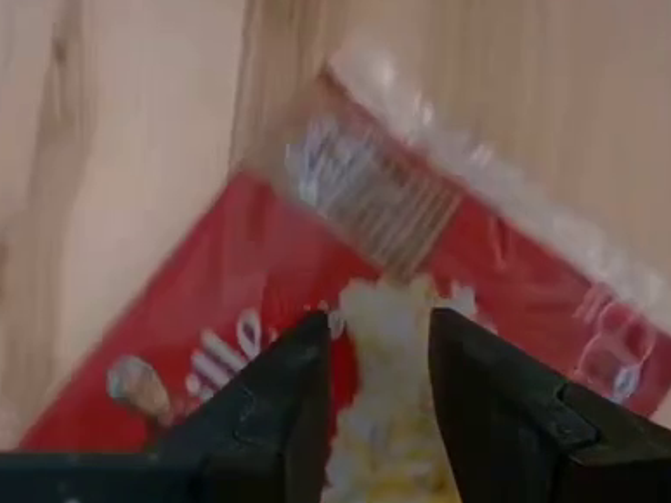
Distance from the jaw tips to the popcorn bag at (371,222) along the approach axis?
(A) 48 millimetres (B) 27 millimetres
B
